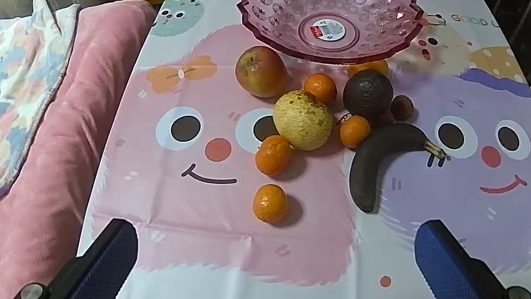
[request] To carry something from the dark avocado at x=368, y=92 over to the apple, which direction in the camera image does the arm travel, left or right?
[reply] left
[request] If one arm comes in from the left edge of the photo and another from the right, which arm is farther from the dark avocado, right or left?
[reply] left
